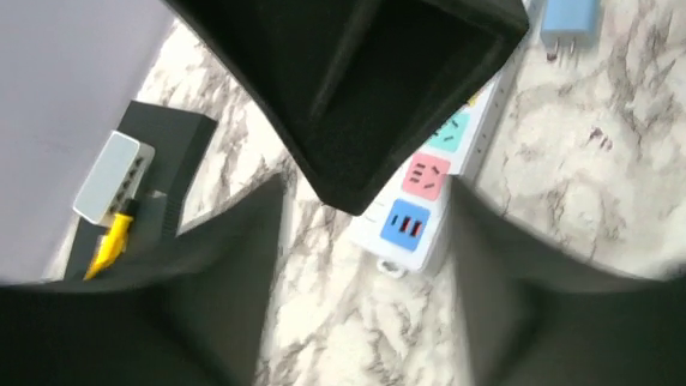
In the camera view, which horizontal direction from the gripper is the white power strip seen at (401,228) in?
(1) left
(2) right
2
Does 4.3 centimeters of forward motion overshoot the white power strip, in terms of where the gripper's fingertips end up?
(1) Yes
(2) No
2
